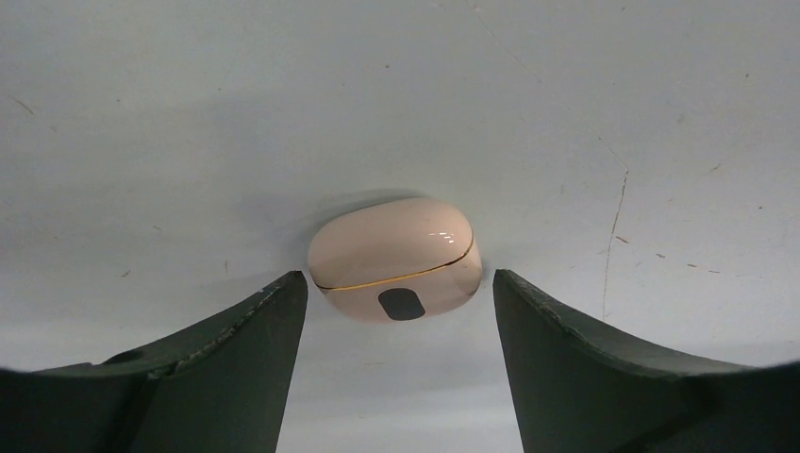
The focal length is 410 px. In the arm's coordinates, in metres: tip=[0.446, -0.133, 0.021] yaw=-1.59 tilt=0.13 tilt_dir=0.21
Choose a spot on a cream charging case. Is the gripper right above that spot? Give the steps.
Cream charging case: at (395, 269)
Where the gripper would land: (398, 279)
Offset right in the image ~ 0.000 m
Offset up in the image ~ 0.020 m
Image right, in the arm's axes = (cos(yaw), sin(yaw)) = (cos(-1.59), sin(-1.59)) = (-0.019, -1.000)
Image up, in the arm's axes = (-sin(yaw), cos(yaw)) = (1.000, -0.019)
Move = offset right * image right + offset up * image up = 0.000 * (-0.019, -1.000) + 0.020 * (1.000, -0.019) = (0.020, 0.000) m
Target = tip + move = (0.446, -0.133) + (0.020, 0.000) = (0.466, -0.133) m
Length of the move = sqrt(0.020**2 + 0.000**2) = 0.02000 m
Lined up (within 0.02 m)? 0.02000 >= 0.02, so no
